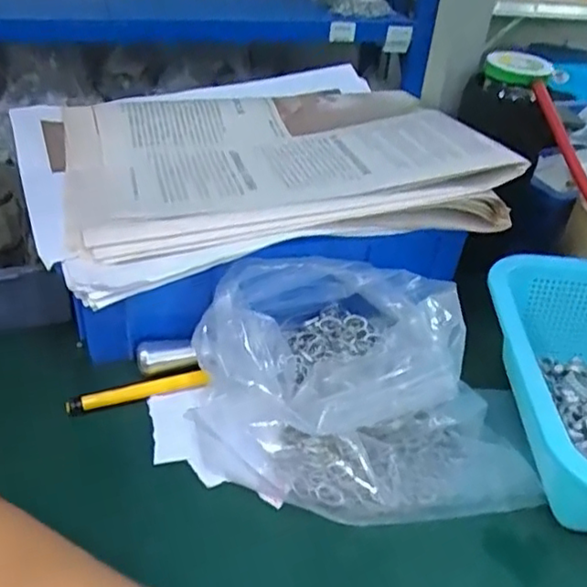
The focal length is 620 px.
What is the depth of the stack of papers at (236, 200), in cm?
44.2
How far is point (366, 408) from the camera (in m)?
0.322
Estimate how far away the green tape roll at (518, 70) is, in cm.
44.6
